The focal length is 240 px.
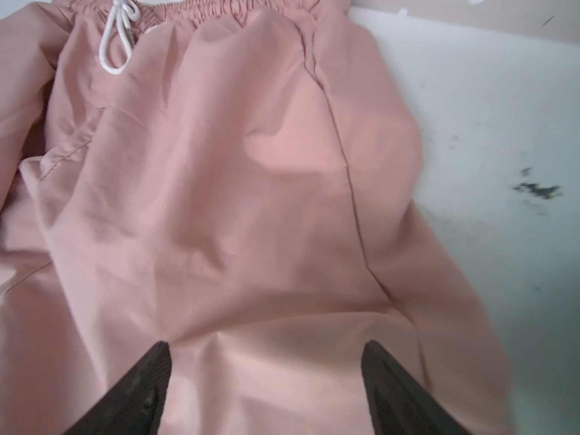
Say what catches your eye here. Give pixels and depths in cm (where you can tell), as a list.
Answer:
- white drawstring (116, 40): 21.8 cm
- gathered waistband (222, 9)

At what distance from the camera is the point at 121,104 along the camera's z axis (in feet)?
0.58

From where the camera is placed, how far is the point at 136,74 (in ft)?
0.62

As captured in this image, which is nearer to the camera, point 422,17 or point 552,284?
point 552,284

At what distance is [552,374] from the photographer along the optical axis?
16.2 centimetres

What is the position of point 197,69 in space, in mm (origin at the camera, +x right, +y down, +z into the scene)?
(-71, -105, 178)

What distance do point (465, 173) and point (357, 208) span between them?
0.304 ft

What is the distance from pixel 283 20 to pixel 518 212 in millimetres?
230

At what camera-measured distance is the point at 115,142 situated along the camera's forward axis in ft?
0.54

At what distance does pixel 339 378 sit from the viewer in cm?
13.7

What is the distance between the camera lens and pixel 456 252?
182 mm

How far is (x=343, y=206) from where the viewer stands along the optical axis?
0.18 metres

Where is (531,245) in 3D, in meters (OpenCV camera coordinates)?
(0.163, 0.018, 0.183)

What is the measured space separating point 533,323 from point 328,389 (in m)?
0.14

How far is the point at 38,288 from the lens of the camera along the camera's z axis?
0.15m

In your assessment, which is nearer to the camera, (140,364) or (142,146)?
(140,364)

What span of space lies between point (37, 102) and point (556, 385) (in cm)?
42.7

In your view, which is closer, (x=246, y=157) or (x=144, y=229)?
(x=144, y=229)
